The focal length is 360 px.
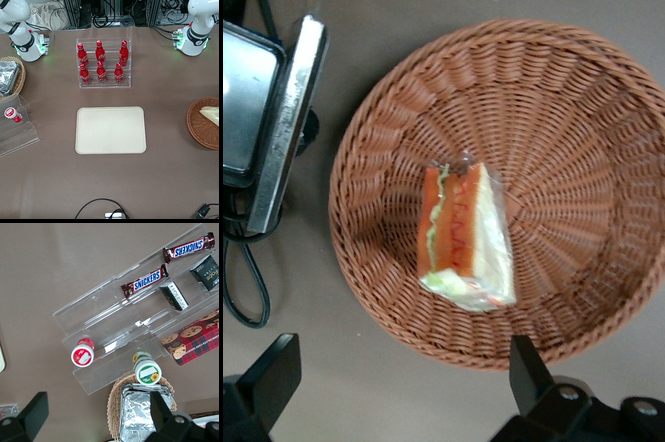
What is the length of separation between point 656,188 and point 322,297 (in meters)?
0.327

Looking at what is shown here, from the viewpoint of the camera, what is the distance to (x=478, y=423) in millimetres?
416

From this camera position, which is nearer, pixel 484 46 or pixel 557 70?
pixel 484 46

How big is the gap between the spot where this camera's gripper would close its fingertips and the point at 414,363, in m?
0.250

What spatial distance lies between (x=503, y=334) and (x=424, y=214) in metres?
0.155

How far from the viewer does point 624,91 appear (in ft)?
0.903

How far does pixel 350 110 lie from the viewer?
12.47 inches

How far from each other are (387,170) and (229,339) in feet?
0.836

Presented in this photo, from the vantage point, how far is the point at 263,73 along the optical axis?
25.5 cm

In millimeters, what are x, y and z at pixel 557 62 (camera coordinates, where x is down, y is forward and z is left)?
(-121, 276, -87)

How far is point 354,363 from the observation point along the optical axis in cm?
38.7

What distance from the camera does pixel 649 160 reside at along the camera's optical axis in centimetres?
29.7

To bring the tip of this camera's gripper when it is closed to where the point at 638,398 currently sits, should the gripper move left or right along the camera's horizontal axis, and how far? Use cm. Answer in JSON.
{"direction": "right", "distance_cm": 7.2}

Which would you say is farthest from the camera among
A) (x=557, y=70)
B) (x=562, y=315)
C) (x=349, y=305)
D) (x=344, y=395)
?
(x=344, y=395)

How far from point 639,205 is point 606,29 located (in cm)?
15.4

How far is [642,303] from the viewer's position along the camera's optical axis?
0.314 meters

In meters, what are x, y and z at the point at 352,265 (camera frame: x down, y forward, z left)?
(0.038, 0.299, 0.077)

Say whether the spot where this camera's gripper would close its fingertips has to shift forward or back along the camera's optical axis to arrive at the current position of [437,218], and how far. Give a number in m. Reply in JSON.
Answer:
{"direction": "forward", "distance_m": 0.100}

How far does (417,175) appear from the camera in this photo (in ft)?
1.051

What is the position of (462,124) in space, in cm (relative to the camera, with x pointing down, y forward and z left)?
(-8.3, 31.0, -1.5)

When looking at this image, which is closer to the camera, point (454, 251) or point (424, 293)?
point (454, 251)

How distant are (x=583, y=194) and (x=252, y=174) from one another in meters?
0.279

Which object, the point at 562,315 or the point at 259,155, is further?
the point at 562,315

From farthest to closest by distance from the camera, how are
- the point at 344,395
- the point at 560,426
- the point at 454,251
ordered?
the point at 344,395
the point at 454,251
the point at 560,426

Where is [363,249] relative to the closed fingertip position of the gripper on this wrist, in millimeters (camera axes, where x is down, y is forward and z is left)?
(-30, 148, 54)

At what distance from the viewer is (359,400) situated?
1.315 feet

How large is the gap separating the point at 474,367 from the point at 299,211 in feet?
0.731
